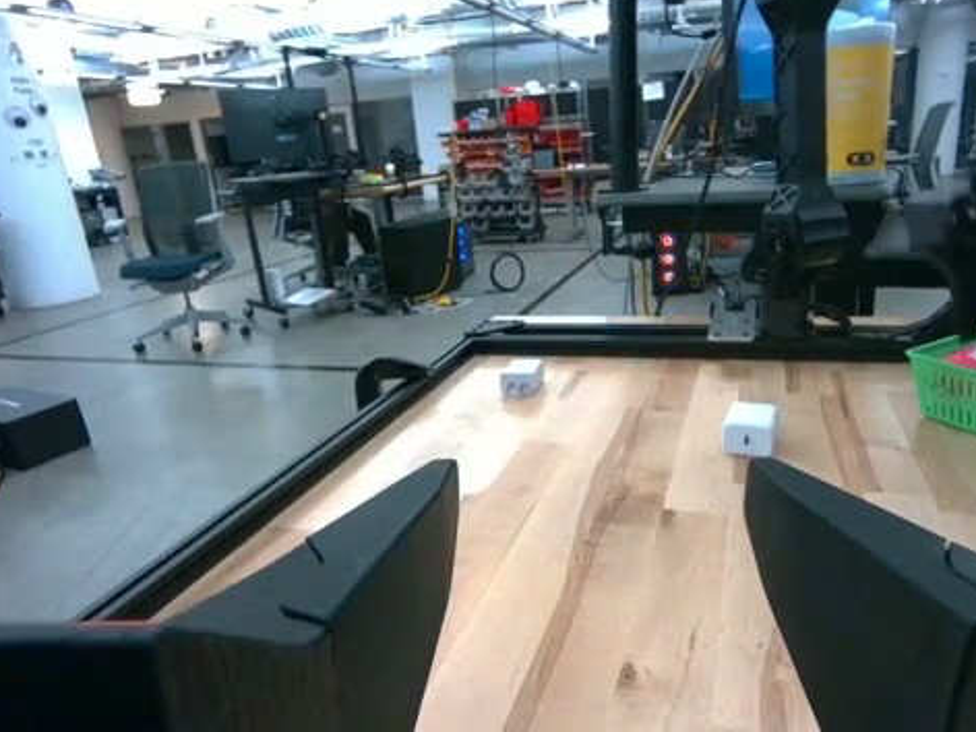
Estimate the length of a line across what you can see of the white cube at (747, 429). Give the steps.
True size ≈ 3.8 cm
Edge pixels: (724, 429), (776, 429)
Apparent size = 776 − 724 = 52 px
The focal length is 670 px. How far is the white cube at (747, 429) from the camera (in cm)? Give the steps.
Depth = focal length × true size ÷ apparent size = 670 × 3.8 ÷ 52 = 49.0 cm
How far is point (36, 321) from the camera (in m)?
5.030
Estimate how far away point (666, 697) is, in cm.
30.6
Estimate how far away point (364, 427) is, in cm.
61.0
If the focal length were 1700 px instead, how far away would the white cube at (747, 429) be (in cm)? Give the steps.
Depth = focal length × true size ÷ apparent size = 1700 × 3.8 ÷ 52 = 124.2 cm
